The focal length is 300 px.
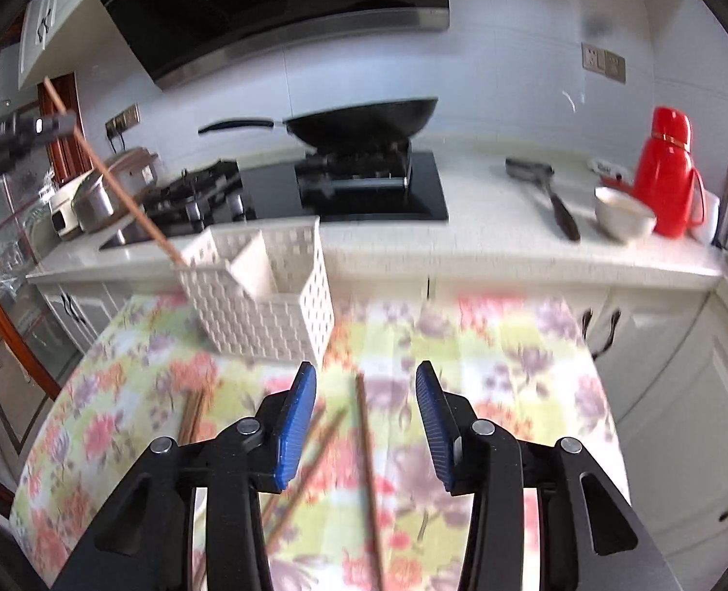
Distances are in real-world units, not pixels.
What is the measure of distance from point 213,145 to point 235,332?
0.871 metres

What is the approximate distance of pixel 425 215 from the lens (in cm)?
39.3

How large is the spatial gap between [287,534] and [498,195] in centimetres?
54.9

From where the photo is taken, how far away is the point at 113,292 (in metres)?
0.542

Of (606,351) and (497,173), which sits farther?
(497,173)

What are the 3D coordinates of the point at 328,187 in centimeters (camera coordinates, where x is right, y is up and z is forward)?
(-6.6, 20.1, 52.8)

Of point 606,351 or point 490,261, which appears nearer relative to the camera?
point 490,261

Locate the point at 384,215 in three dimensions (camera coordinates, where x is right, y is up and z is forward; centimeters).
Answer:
(2.9, 11.2, 40.7)

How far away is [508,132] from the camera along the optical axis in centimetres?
70.7

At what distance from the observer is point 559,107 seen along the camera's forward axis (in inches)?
24.01

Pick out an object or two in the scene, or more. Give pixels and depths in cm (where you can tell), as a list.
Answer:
- basket [266, 307]: 28.0 cm
- floral tablecloth [486, 365]: 31.2 cm
- bowl [624, 213]
- spatula [553, 195]: 39.5 cm
- red flask [670, 171]
- loose chopstick [368, 462]: 24.2 cm

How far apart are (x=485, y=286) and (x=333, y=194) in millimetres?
298

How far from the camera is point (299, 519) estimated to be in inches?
7.84

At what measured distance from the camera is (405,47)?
605mm

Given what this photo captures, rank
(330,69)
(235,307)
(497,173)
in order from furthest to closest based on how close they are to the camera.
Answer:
(330,69)
(497,173)
(235,307)

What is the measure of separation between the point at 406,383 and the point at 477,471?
0.255m

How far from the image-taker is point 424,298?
39.5cm

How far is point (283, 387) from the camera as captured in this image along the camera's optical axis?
1.038 feet
